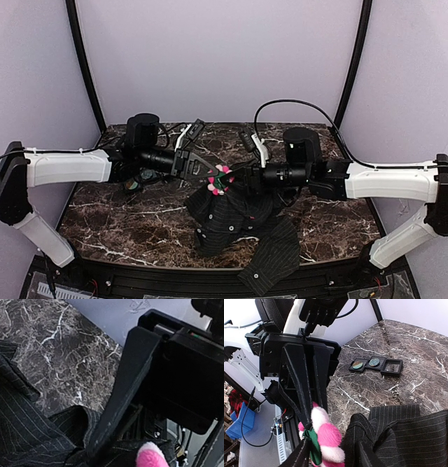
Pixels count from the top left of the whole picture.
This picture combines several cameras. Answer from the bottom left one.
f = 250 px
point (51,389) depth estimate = 42.3 cm
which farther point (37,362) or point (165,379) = point (37,362)
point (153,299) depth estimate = 63.6 cm
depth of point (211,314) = 11.5 cm
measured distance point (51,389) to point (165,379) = 29.9 cm
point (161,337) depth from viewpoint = 13.7 cm
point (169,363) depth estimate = 15.0 cm
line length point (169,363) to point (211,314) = 4.5 cm
